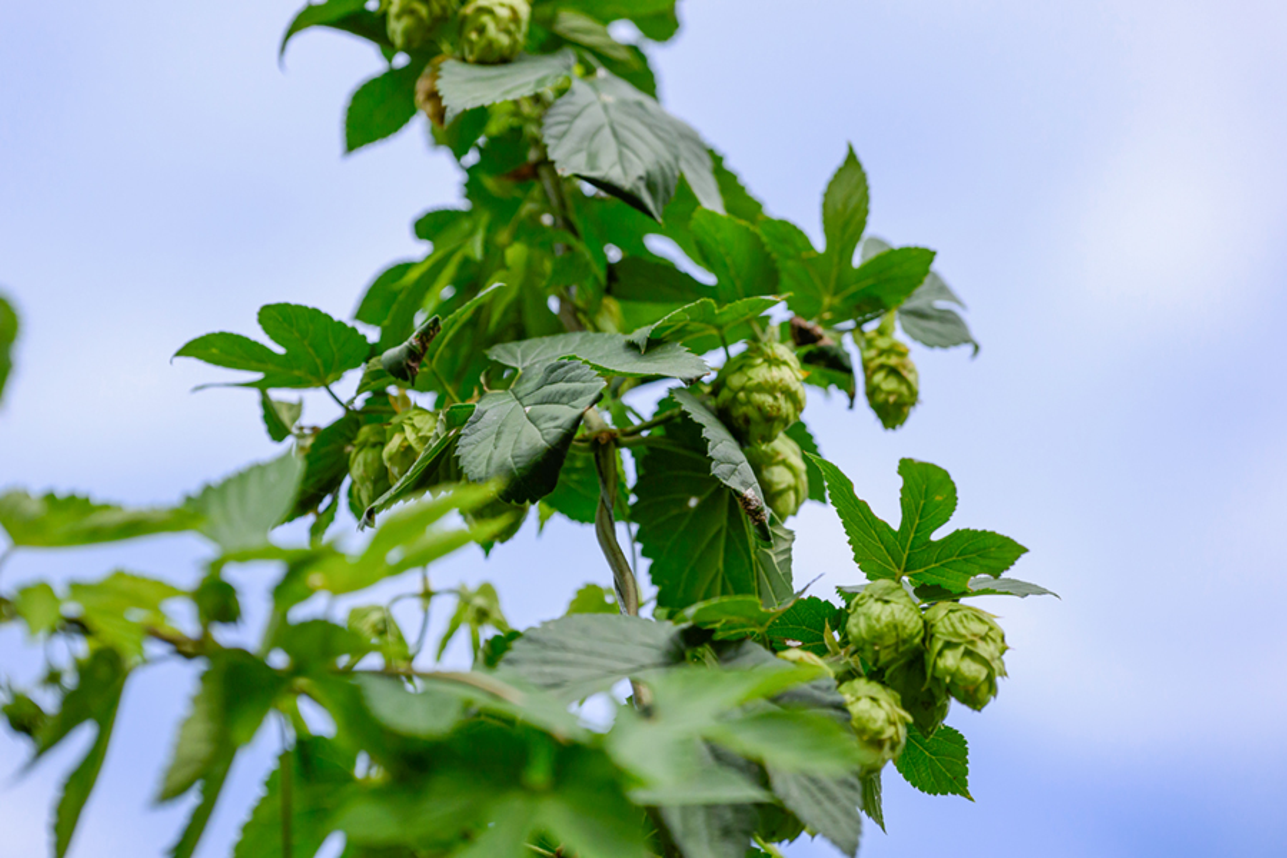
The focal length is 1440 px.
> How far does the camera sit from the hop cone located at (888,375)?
501 millimeters, roughly.
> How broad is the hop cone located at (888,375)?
It measures about 18 millimeters.
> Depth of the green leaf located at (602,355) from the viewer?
The green leaf located at (602,355) sits about 419 millimeters away.
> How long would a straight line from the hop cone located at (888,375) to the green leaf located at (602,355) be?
Around 127 millimeters, point to point.
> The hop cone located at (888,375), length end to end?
It comes to about 37 millimeters.
